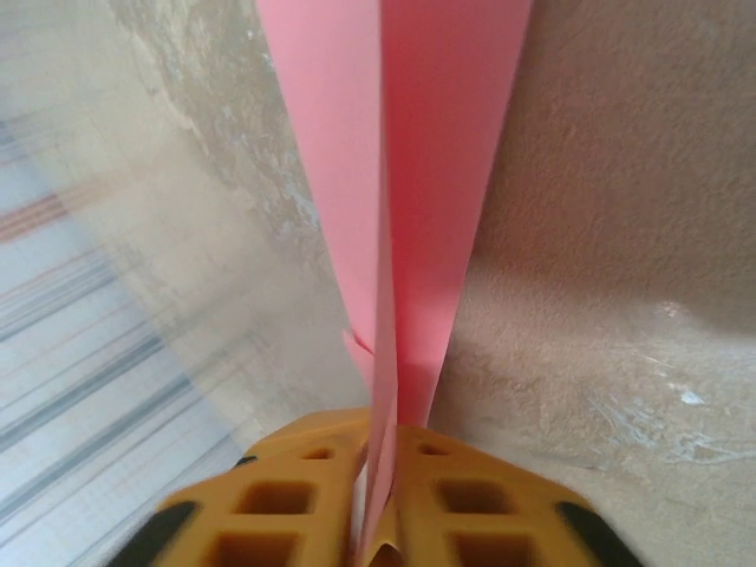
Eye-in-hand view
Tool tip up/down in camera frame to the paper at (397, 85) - up
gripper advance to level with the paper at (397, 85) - 0.03 metres
